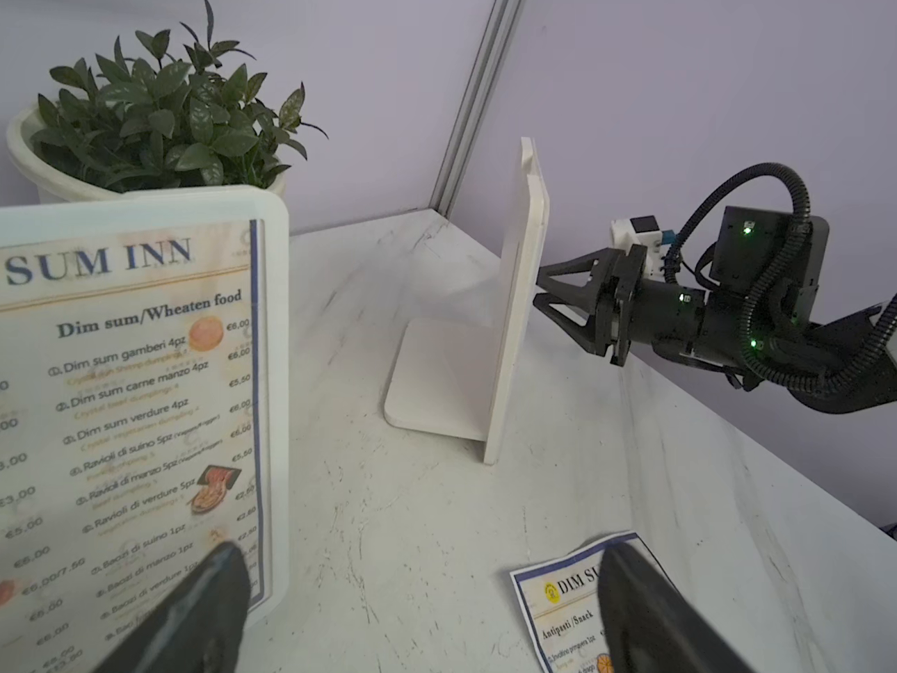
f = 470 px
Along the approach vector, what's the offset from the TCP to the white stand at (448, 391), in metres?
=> 0.303 m
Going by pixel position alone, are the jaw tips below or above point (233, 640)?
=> above
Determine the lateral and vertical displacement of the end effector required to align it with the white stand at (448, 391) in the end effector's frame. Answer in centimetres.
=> right 1.7 cm / down 18.5 cm
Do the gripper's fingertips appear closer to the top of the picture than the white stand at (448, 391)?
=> no
